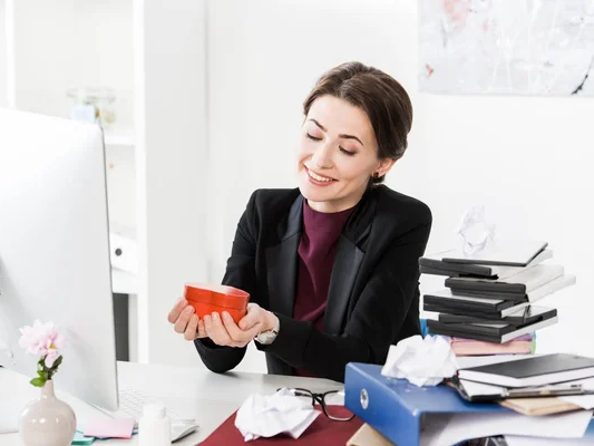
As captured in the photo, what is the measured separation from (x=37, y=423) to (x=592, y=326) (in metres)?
2.16

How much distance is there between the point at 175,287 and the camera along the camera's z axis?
11.0ft

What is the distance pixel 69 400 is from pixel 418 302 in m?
0.90

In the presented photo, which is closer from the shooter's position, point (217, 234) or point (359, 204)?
point (359, 204)

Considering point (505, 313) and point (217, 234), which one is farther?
point (217, 234)

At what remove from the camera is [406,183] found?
325cm

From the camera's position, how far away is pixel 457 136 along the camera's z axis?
317 cm

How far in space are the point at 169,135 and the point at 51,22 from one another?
0.69m

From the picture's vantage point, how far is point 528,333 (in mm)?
1555

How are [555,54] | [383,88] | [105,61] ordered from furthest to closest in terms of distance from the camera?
[105,61], [555,54], [383,88]

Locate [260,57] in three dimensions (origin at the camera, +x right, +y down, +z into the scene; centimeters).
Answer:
(-13, -60, 341)

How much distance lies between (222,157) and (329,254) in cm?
143

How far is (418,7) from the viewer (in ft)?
10.4

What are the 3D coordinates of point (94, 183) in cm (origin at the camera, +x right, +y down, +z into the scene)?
(-29, -6, 134)

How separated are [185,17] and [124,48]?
43 centimetres

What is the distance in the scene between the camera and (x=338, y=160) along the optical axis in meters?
2.04

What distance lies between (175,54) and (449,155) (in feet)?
3.32

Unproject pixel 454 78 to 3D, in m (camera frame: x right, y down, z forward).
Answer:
(0.53, -0.48, 3.14)

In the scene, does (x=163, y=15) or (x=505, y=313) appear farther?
(x=163, y=15)

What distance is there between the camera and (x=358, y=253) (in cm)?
206

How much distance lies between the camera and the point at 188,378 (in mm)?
1871

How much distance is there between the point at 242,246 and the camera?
2192 millimetres

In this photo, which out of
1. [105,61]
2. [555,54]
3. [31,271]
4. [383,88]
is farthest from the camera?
[105,61]
